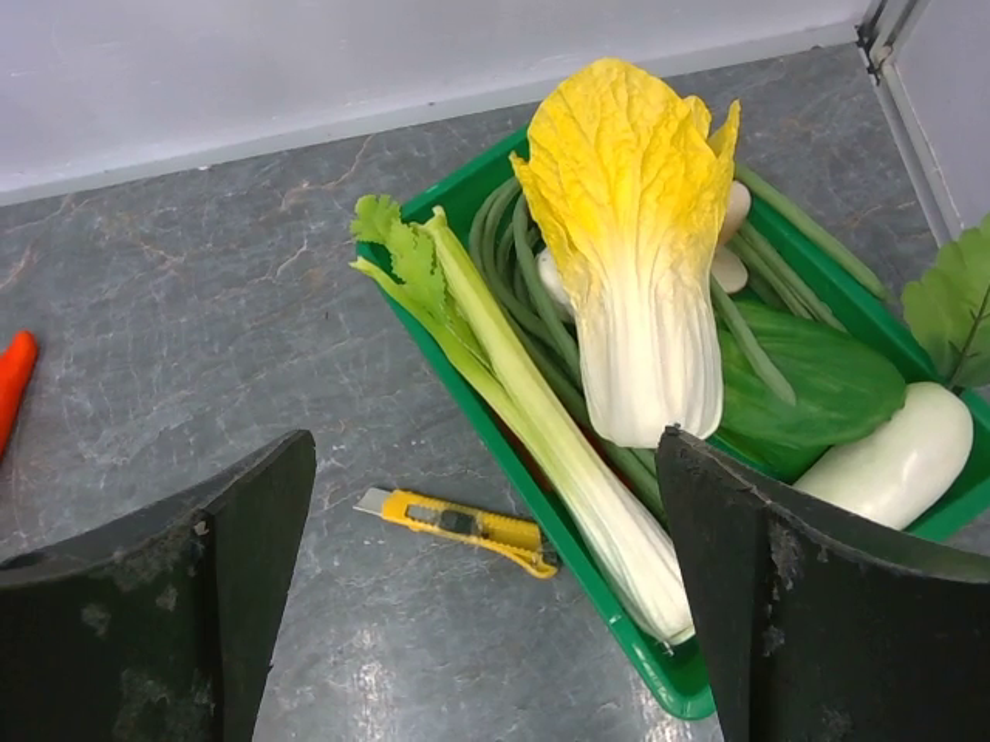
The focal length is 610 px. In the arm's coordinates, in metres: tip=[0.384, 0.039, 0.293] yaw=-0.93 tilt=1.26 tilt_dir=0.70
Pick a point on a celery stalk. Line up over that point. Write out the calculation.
Celery stalk: at (534, 425)
Where the gripper would land: (548, 537)
Offset right in the picture ≈ -0.006 m
Offset up in the picture ≈ 0.063 m
Picture right, in the arm's axes = (cos(yaw), sin(yaw)) = (cos(-0.93), sin(-0.93)) = (0.598, -0.802)
Picture up, in the arm's axes = (-sin(yaw), cos(yaw)) = (0.802, 0.598)
Move = offset right * picture right + offset up * picture up = -0.006 * (0.598, -0.802) + 0.063 * (0.802, 0.598) = (0.047, 0.042) m
New position = tip + move = (0.384, 0.039) + (0.047, 0.042) = (0.431, 0.081) m
Distance to move = sqrt(0.047^2 + 0.042^2) = 0.063 m
Already lined up (within 0.02 m)? 0.063 >= 0.02, so no
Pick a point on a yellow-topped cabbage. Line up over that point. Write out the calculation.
Yellow-topped cabbage: at (634, 263)
Where the gripper would land: (548, 537)
Offset right in the picture ≈ 0.056 m
Offset up in the picture ≈ 0.133 m
Picture right, in the arm's axes = (cos(yaw), sin(yaw)) = (cos(-0.93), sin(-0.93)) = (0.598, -0.802)
Picture up, in the arm's axes = (-sin(yaw), cos(yaw)) = (0.802, 0.598)
Move = offset right * picture right + offset up * picture up = 0.056 * (0.598, -0.802) + 0.133 * (0.802, 0.598) = (0.140, 0.035) m
New position = tip + move = (0.384, 0.039) + (0.140, 0.035) = (0.524, 0.074) m
Distance to move = sqrt(0.140^2 + 0.035^2) = 0.144 m
Already lined up (within 0.02 m)? 0.144 >= 0.02, so no
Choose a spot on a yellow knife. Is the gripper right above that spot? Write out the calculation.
Yellow knife: at (460, 526)
Where the gripper would land: (548, 537)
Offset right in the picture ≈ -0.063 m
Offset up in the picture ≈ 0.014 m
Picture right, in the arm's axes = (cos(yaw), sin(yaw)) = (cos(-0.93), sin(-0.93)) = (0.598, -0.802)
Picture up, in the arm's axes = (-sin(yaw), cos(yaw)) = (0.802, 0.598)
Move = offset right * picture right + offset up * picture up = -0.063 * (0.598, -0.802) + 0.014 * (0.802, 0.598) = (-0.026, 0.059) m
New position = tip + move = (0.384, 0.039) + (-0.026, 0.059) = (0.358, 0.098) m
Distance to move = sqrt((-0.026)^2 + 0.059^2) = 0.064 m
Lined up (within 0.02 m)? 0.064 >= 0.02, so no
